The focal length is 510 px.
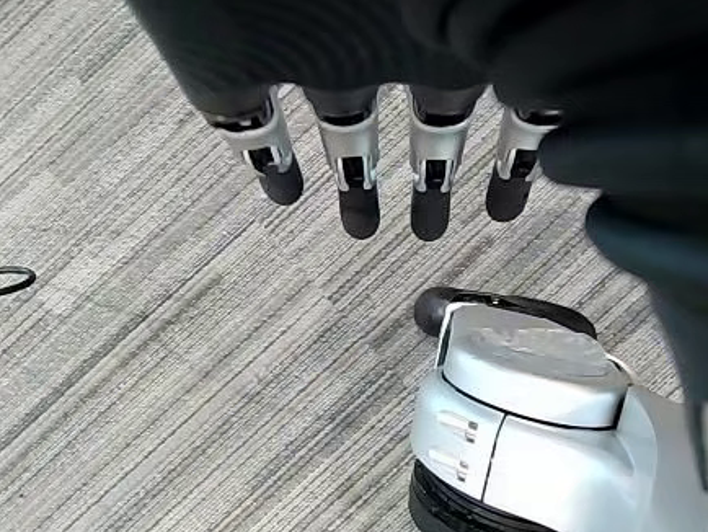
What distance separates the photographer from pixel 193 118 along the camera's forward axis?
59.0 centimetres

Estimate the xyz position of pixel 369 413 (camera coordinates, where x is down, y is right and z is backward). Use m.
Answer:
(0.159, 0.017, -0.538)

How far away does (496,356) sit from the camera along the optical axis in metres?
0.245

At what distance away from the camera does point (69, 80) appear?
24.09 inches

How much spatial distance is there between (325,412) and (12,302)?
369 millimetres

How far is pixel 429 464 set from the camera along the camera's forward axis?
0.824 feet

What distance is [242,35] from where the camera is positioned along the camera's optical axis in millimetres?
78

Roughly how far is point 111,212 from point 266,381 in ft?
0.823

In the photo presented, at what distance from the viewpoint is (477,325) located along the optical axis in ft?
0.927

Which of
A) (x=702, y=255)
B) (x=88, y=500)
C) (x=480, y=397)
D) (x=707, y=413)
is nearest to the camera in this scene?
(x=702, y=255)

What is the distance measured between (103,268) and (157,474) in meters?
0.234

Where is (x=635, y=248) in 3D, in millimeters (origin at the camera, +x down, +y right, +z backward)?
(-2, 35, -61)

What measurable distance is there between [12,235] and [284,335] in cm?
32.2

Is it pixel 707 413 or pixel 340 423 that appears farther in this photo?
pixel 340 423

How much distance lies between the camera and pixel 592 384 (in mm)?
224

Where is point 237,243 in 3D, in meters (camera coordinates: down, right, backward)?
(-0.023, -0.125, -0.577)

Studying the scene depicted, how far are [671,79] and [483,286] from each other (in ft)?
1.618

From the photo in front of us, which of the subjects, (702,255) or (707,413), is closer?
(702,255)

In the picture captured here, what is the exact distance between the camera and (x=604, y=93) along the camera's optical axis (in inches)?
2.06

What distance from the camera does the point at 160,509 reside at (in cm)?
57.4

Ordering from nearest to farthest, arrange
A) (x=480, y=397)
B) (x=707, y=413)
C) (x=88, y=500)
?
(x=707, y=413) → (x=480, y=397) → (x=88, y=500)

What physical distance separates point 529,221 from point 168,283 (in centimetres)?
39.6

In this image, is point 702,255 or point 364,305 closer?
point 702,255
